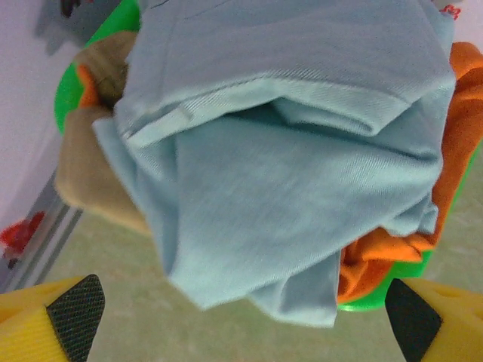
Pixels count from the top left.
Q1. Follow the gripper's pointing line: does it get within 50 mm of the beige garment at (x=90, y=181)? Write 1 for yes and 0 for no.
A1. 0

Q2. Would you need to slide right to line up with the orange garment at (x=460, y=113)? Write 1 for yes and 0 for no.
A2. 1

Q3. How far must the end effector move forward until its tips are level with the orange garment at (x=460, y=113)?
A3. About 193 mm

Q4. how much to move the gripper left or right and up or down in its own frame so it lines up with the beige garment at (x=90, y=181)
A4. Left: 119 mm, then down: 38 mm

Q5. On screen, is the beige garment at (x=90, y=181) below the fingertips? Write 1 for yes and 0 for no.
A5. 0

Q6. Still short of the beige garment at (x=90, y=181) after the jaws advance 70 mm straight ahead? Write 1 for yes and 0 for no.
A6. 1

